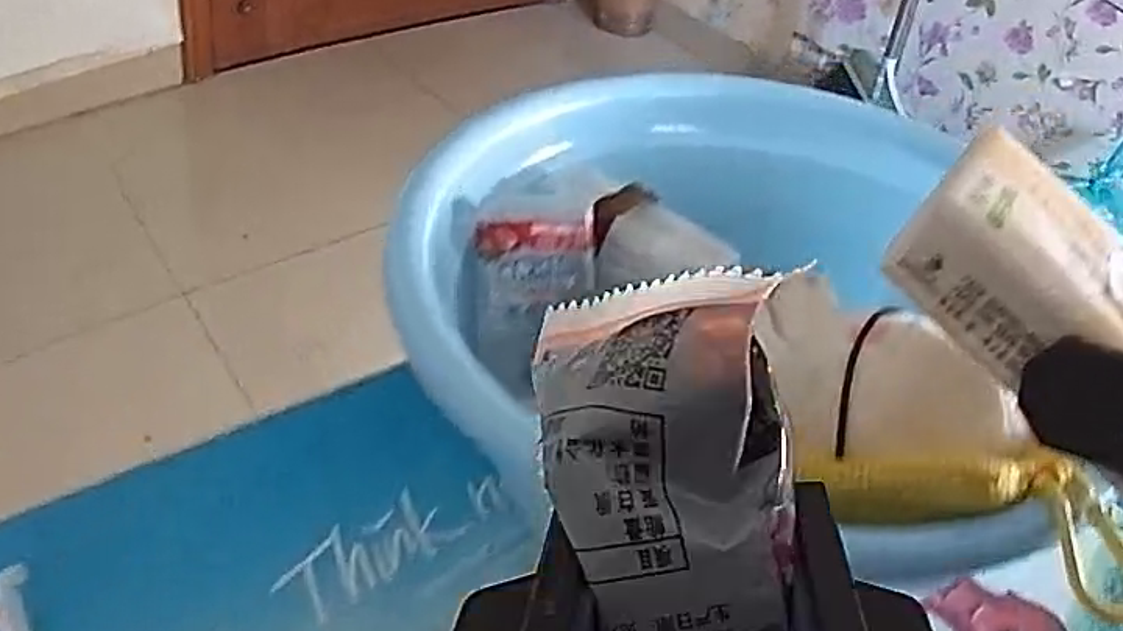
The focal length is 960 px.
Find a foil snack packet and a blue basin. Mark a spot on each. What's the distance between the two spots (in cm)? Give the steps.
Foil snack packet: pixel (666, 466), depth ~ 9.8 cm
Blue basin: pixel (797, 178), depth ~ 41.0 cm
Offset across the image ~ 7.6 cm
Depth offset = 41.0 - 9.8 = 31.2 cm
Distance = sqrt(offset across the image**2 + depth offset**2) = sqrt(7.6**2 + 31.2**2) = 32.1 cm
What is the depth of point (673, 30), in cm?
203.2
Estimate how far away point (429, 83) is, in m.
1.71
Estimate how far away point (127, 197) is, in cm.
128.1
